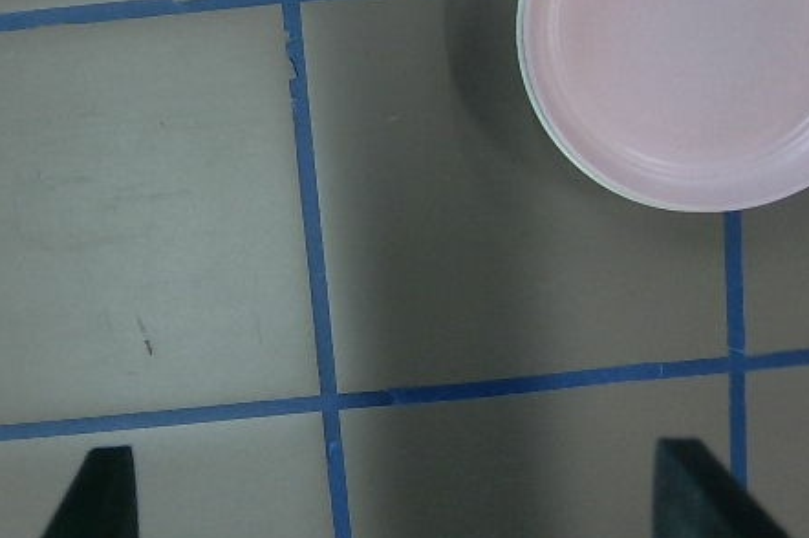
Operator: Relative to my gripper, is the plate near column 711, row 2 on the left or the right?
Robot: I'd say right.
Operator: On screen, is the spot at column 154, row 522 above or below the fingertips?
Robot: In the picture, the spot at column 154, row 522 is below the fingertips.
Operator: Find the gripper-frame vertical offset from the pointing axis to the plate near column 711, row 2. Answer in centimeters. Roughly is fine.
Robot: Move 11 cm up.
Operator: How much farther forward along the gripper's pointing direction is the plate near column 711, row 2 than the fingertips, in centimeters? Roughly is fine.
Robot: 32 cm.
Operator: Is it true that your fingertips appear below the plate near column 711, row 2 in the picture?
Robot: Yes.
